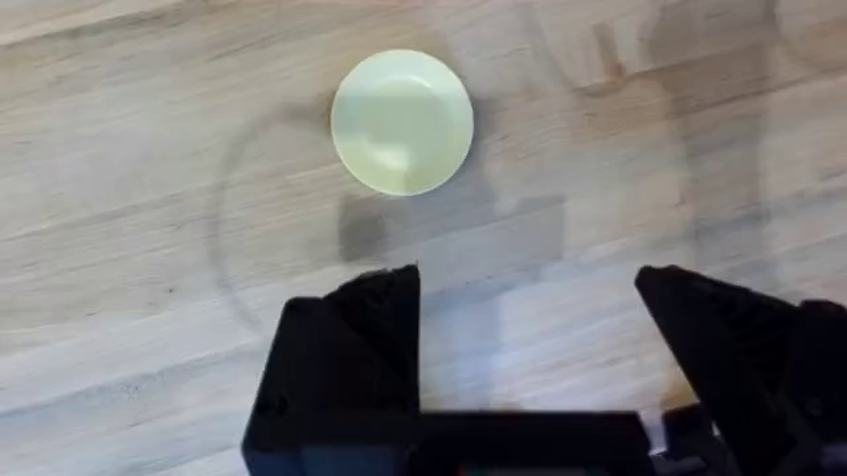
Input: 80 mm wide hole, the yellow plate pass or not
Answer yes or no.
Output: no
